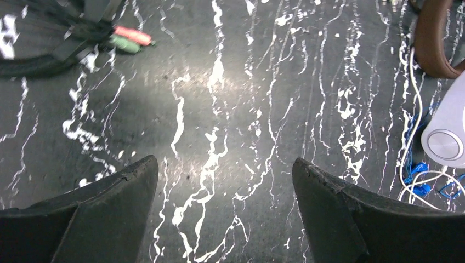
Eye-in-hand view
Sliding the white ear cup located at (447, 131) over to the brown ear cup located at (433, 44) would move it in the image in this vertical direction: up.
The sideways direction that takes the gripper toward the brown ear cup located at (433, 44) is right.
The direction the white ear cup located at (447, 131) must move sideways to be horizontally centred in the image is left.
